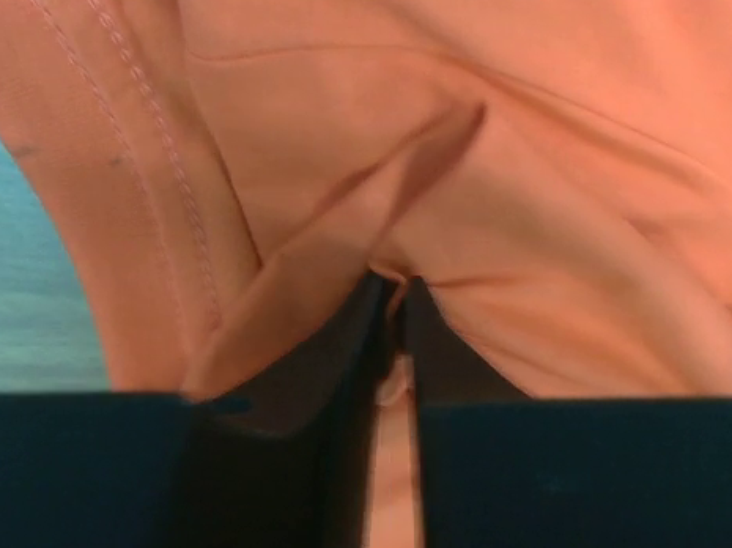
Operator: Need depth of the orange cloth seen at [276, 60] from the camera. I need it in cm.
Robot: 12.0 centimeters
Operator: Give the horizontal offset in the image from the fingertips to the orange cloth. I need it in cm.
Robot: 2.1 centimeters to the left
